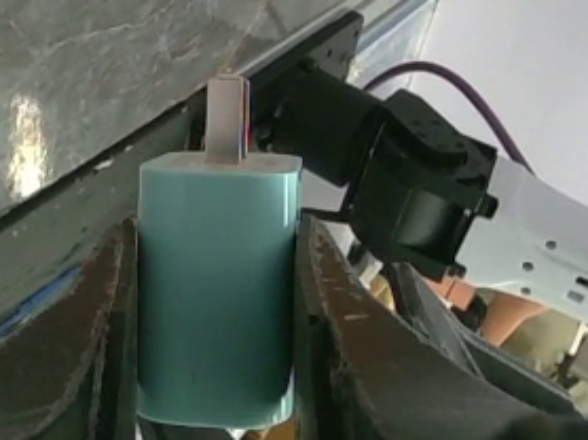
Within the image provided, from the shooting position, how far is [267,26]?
19.13 inches

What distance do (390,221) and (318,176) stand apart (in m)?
0.062

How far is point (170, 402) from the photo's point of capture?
0.137 m

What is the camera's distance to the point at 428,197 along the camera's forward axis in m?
0.470

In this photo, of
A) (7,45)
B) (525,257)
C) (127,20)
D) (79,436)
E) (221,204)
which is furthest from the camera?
(525,257)

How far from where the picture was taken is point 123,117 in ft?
1.291

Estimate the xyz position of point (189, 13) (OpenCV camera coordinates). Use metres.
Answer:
(-0.051, -0.101, 0.395)

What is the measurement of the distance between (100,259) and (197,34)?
32.0 cm

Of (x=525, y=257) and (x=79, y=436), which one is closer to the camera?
(x=79, y=436)

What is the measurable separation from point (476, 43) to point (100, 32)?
1.749 ft

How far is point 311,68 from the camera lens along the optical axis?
1.733 ft

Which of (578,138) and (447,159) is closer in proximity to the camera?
(447,159)

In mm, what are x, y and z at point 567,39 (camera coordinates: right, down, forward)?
(245, -163, 747)

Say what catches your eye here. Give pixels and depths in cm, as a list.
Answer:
- small teal plastic plug (218, 280): 13.5 cm

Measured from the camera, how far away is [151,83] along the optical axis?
0.399 m

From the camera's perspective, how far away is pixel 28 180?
13.80 inches

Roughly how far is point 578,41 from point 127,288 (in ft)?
2.346

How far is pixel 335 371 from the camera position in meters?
0.081
